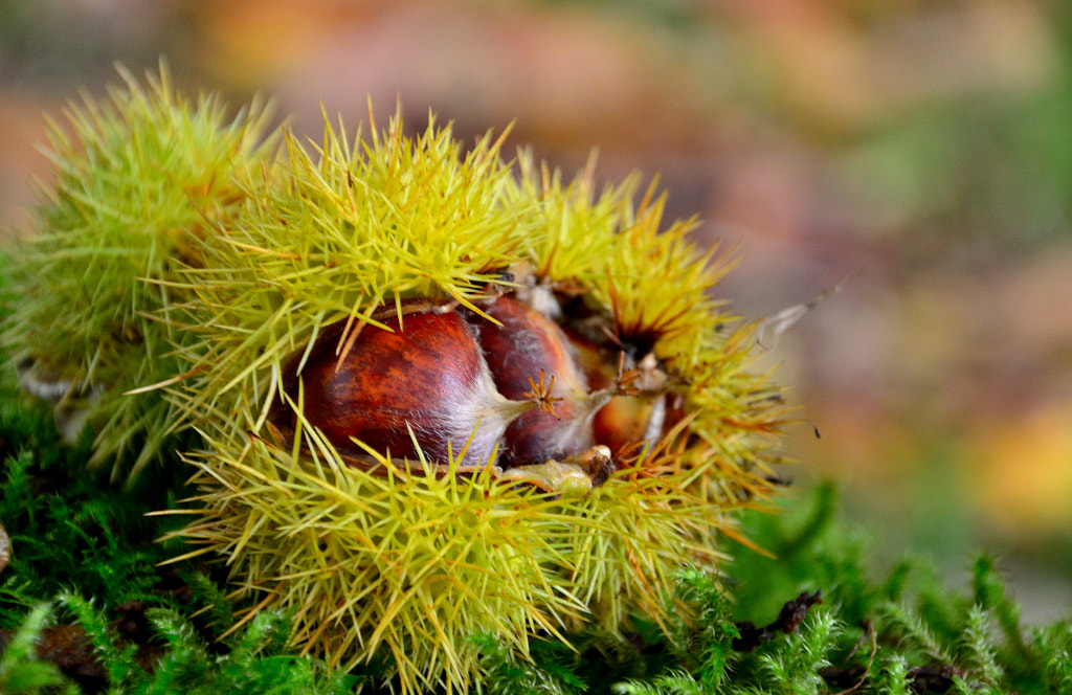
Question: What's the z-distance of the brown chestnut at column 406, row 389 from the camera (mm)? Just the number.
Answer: 133

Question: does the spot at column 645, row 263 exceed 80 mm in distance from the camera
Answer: Yes.

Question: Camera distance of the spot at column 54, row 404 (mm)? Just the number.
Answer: 164

